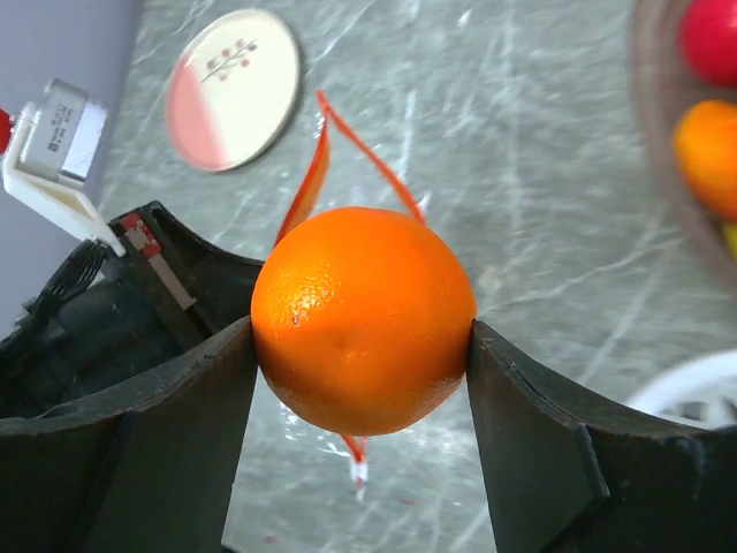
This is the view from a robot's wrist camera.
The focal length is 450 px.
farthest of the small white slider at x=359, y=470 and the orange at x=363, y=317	small white slider
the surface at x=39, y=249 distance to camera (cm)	64
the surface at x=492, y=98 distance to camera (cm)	44
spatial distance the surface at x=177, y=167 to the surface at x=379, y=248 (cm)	56
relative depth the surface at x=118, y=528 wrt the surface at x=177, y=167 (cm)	-53
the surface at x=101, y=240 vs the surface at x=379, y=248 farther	surface at x=101, y=240
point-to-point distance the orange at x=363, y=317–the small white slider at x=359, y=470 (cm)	38
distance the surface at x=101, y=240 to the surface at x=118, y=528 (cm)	15
